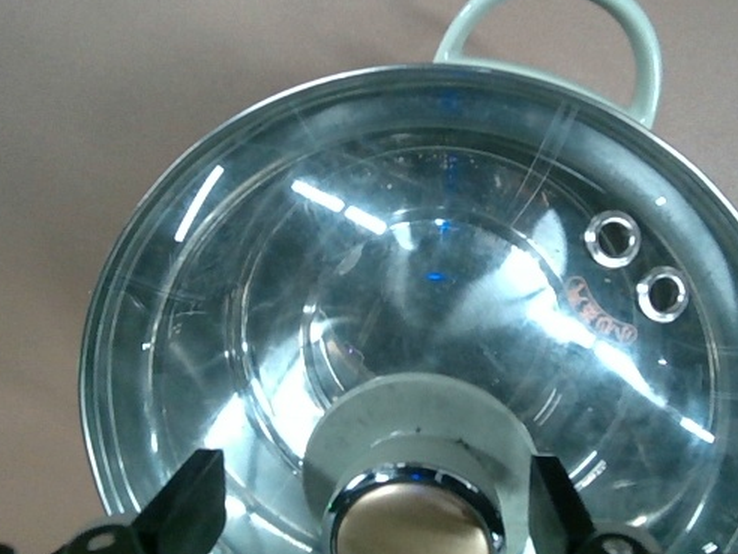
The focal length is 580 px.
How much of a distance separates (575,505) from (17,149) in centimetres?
34.5

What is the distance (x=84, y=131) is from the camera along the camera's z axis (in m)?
0.330

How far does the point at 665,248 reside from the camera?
181mm

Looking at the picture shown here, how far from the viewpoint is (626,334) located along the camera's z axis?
21.3cm

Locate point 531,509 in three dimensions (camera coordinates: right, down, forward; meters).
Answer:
(0.042, 0.060, 0.146)

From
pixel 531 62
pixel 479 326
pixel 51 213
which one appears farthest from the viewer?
pixel 51 213

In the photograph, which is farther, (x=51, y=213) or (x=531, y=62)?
(x=51, y=213)

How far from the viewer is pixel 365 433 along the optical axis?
149mm

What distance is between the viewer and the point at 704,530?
0.193 meters

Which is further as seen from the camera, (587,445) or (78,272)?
(78,272)

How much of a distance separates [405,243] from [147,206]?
0.106 metres

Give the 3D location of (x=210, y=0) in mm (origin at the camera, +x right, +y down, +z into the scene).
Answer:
(-81, -142, 304)

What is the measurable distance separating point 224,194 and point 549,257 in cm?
12.7

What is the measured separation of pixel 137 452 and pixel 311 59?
203 mm

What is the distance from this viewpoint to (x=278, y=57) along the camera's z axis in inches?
12.01

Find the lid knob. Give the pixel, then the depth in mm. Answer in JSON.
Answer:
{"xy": [413, 535], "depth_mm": 134}

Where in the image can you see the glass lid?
(440, 340)

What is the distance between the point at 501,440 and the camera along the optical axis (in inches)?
6.01

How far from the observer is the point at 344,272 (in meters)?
0.256
